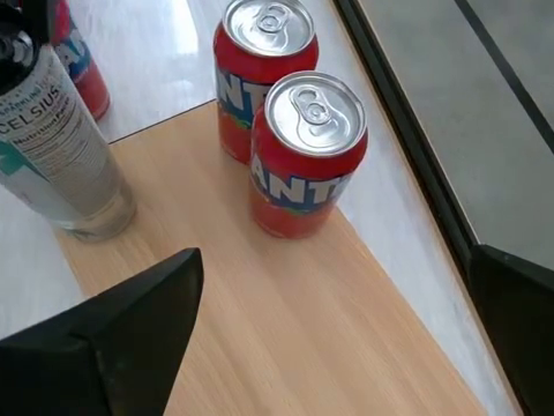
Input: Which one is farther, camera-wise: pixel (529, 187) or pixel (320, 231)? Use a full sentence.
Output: In this photo, of pixel (529, 187) and pixel (320, 231), the more distant one is pixel (529, 187).
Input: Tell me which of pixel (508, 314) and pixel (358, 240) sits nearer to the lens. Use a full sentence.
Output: Between pixel (508, 314) and pixel (358, 240), the one more in the foreground is pixel (508, 314).
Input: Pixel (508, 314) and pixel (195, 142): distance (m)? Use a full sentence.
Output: The distance of pixel (508, 314) from pixel (195, 142) is about 0.284 m.
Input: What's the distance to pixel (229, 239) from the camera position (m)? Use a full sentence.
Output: In this image, the depth of pixel (229, 239) is roughly 0.298 m.
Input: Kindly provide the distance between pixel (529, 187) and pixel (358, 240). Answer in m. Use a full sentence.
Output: From pixel (529, 187) to pixel (358, 240) it is 1.471 m.
